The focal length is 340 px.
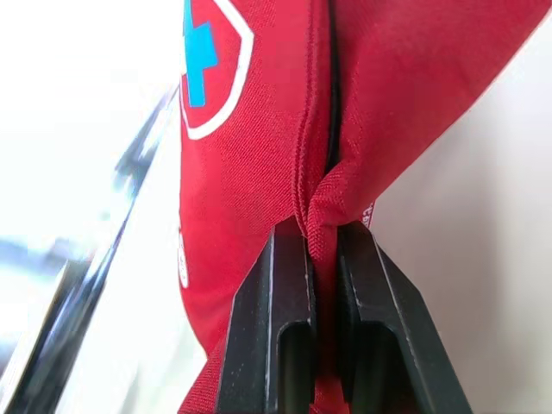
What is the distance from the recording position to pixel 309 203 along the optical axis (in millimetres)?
73

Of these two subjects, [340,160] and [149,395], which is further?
[149,395]

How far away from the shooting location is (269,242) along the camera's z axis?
69 mm

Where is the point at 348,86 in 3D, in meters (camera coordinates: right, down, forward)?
(0.016, -0.026, 0.074)

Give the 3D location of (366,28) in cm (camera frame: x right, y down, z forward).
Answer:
(1.9, -3.9, 7.3)

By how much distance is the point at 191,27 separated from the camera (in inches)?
6.11

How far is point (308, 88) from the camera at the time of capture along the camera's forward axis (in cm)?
7.8

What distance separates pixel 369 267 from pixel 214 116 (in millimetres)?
97

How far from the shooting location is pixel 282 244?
68mm

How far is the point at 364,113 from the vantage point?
2.76 inches

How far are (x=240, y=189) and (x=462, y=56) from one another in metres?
0.077

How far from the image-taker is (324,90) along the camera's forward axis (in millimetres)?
75

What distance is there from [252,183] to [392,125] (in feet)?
0.177

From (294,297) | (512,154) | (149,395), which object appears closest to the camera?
(294,297)

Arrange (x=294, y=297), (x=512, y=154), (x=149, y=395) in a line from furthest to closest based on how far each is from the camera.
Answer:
(x=149, y=395) > (x=512, y=154) > (x=294, y=297)

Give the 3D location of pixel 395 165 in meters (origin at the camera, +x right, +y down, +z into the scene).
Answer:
(0.026, -0.009, 0.074)

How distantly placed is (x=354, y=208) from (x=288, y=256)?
0.017m

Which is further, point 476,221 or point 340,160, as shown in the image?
point 476,221

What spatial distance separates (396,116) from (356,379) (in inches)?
2.09

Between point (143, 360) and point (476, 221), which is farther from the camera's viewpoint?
point (143, 360)

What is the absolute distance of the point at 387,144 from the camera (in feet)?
0.232

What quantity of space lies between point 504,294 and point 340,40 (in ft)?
0.340

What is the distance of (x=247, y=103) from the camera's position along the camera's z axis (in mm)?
116
